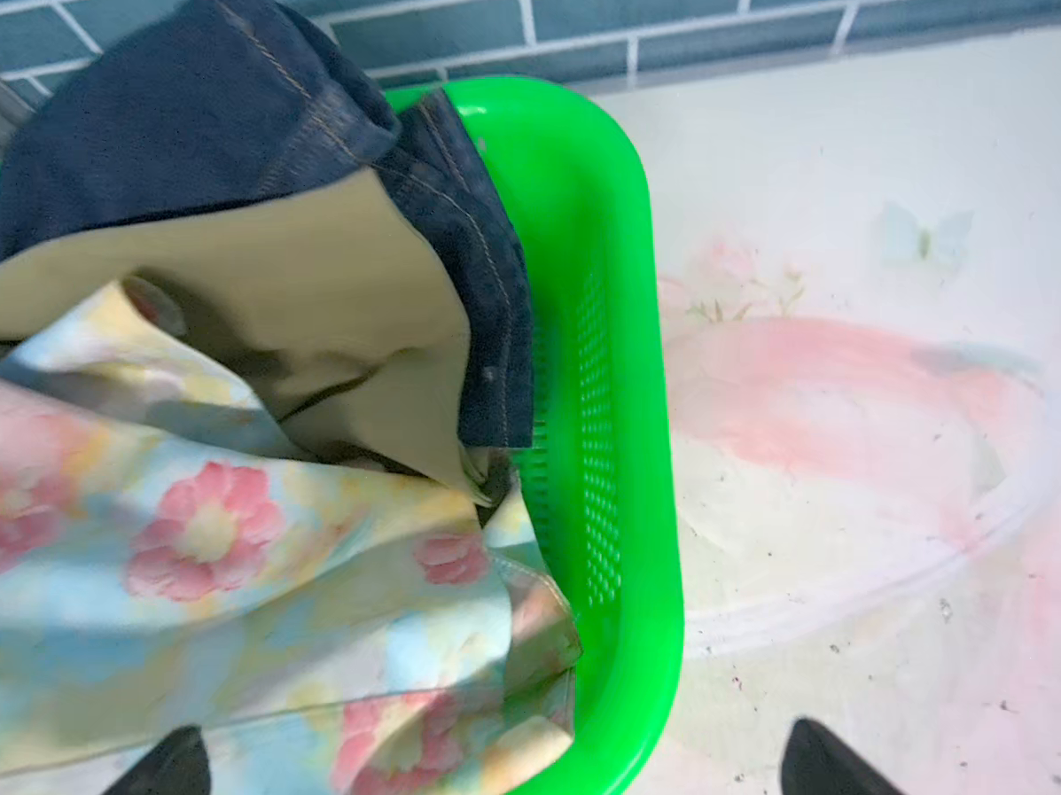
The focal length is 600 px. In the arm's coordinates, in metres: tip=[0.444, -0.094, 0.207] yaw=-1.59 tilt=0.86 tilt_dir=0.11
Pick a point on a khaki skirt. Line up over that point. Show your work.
Khaki skirt: pixel (307, 284)
Where the gripper would land: (534, 699)
Error right in the image: about -0.086 m
Error up in the image: about 0.140 m
Image right, in the arm's axes = (cos(yaw), sin(yaw)) = (cos(-1.59), sin(-1.59)) = (-0.019, -1.000)
Image up, in the arm's axes = (-sin(yaw), cos(yaw)) = (1.000, -0.019)
Move = error right * image right + error up * image up = -0.086 * (-0.019, -1.000) + 0.140 * (1.000, -0.019) = (0.142, 0.083) m
Target = tip + move = (0.444, -0.094) + (0.142, 0.083) = (0.586, -0.011) m
Length of the move = sqrt(0.142^2 + 0.083^2) = 0.164 m
Lined up to begin with (within 0.02 m)? 0.164 >= 0.02, so no
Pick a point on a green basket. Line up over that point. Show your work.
Green basket: pixel (628, 378)
Where the gripper would land: (534, 699)
Error right in the image: about 0.037 m
Error up in the image: about 0.097 m
Image right, in the arm's axes = (cos(yaw), sin(yaw)) = (cos(-1.59), sin(-1.59)) = (-0.019, -1.000)
Image up, in the arm's axes = (-sin(yaw), cos(yaw)) = (1.000, -0.019)
Move = error right * image right + error up * image up = 0.037 * (-0.019, -1.000) + 0.097 * (1.000, -0.019) = (0.096, -0.039) m
Target = tip + move = (0.444, -0.094) + (0.096, -0.039) = (0.540, -0.133) m
Length of the move = sqrt(0.096^2 + (-0.039)^2) = 0.104 m
Lined up to begin with (within 0.02 m)? 0.104 >= 0.02, so no
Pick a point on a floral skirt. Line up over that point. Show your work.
Floral skirt: pixel (177, 561)
Where the gripper would land: (534, 699)
Error right in the image: about -0.116 m
Error up in the image: about 0.040 m
Image right, in the arm's axes = (cos(yaw), sin(yaw)) = (cos(-1.59), sin(-1.59)) = (-0.019, -1.000)
Image up, in the arm's axes = (-sin(yaw), cos(yaw)) = (1.000, -0.019)
Move = error right * image right + error up * image up = -0.116 * (-0.019, -1.000) + 0.040 * (1.000, -0.019) = (0.042, 0.115) m
Target = tip + move = (0.444, -0.094) + (0.042, 0.115) = (0.486, 0.021) m
Length of the move = sqrt(0.042^2 + 0.115^2) = 0.122 m
Lined up to begin with (within 0.02 m)? 0.122 >= 0.02, so no
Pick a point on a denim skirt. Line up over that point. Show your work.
Denim skirt: pixel (177, 119)
Where the gripper would land: (534, 699)
Error right in the image: about -0.121 m
Error up in the image: about 0.183 m
Image right, in the arm's axes = (cos(yaw), sin(yaw)) = (cos(-1.59), sin(-1.59)) = (-0.019, -1.000)
Image up, in the arm's axes = (-sin(yaw), cos(yaw)) = (1.000, -0.019)
Move = error right * image right + error up * image up = -0.121 * (-0.019, -1.000) + 0.183 * (1.000, -0.019) = (0.185, 0.118) m
Target = tip + move = (0.444, -0.094) + (0.185, 0.118) = (0.629, 0.024) m
Length of the move = sqrt(0.185^2 + 0.118^2) = 0.219 m
Lined up to begin with (within 0.02 m)? 0.219 >= 0.02, so no
